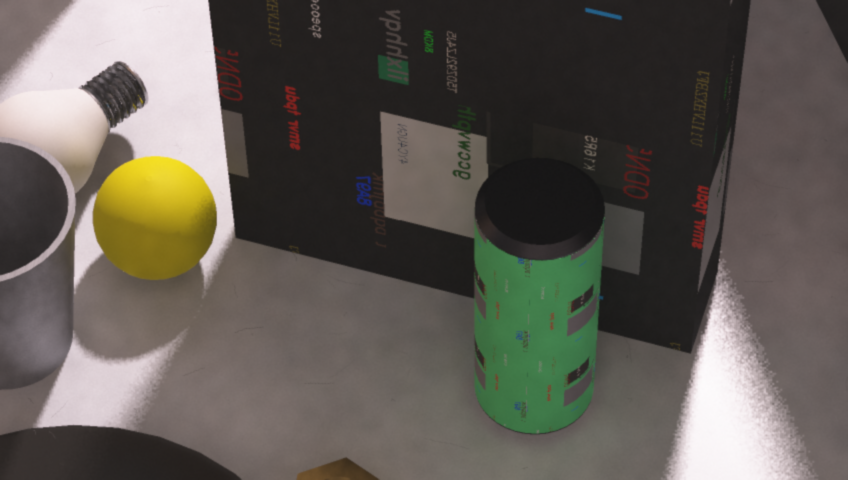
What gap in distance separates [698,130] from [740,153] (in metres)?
0.196

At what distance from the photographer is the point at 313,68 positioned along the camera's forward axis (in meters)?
1.105

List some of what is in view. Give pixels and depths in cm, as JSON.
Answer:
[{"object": "ball", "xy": [154, 217], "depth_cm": 116.4}, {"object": "can", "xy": [536, 293], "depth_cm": 106.4}]

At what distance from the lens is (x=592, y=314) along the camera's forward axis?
3.600ft

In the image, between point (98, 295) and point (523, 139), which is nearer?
point (523, 139)

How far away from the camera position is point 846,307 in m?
1.190

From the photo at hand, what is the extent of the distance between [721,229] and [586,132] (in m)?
0.121

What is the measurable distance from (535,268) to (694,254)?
9.8 centimetres

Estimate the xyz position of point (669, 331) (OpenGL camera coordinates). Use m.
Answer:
(0.110, -0.041, -1.167)

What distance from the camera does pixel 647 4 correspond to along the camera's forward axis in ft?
3.311

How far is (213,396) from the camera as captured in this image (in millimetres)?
1165

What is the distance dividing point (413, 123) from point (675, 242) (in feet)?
0.404

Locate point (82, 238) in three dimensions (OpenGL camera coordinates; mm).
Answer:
(-160, 1, -1222)

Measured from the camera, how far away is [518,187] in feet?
3.490

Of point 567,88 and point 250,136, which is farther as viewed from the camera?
point 250,136

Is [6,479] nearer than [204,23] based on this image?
Yes

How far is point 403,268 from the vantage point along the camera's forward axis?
119.5 cm

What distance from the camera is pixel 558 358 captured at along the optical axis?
110.2 cm
